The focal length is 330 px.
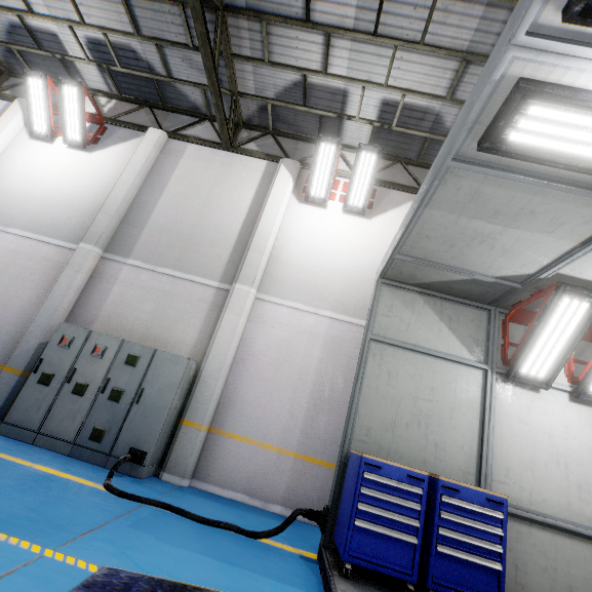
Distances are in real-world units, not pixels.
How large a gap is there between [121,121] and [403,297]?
373 inches

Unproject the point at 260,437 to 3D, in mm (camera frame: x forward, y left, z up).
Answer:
(6488, 712, -2823)

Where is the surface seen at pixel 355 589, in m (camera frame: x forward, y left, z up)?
(3.17, -0.59, -2.89)

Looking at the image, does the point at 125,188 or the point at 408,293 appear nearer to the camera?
the point at 408,293

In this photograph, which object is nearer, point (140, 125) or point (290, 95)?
point (290, 95)

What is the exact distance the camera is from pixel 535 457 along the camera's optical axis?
4.64 m

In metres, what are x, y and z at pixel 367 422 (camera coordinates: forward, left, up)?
(4.80, -1.06, -1.87)

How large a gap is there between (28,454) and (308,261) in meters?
6.33

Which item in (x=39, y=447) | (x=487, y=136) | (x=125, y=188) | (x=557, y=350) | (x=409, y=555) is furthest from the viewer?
(x=125, y=188)

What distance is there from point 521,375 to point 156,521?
214 inches

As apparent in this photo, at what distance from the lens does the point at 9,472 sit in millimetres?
4215

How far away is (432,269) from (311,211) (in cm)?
428

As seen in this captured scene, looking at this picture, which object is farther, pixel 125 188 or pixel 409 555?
pixel 125 188

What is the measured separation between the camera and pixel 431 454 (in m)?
4.64

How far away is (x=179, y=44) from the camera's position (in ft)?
26.6

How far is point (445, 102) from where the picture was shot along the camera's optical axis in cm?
757

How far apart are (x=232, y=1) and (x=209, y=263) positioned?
552 centimetres

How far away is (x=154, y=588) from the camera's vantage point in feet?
8.26

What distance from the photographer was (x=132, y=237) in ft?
27.0

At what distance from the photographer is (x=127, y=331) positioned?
23.9ft

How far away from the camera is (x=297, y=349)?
718 cm

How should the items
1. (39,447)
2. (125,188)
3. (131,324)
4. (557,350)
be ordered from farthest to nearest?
(125,188), (131,324), (39,447), (557,350)

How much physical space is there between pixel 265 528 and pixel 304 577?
4.76ft
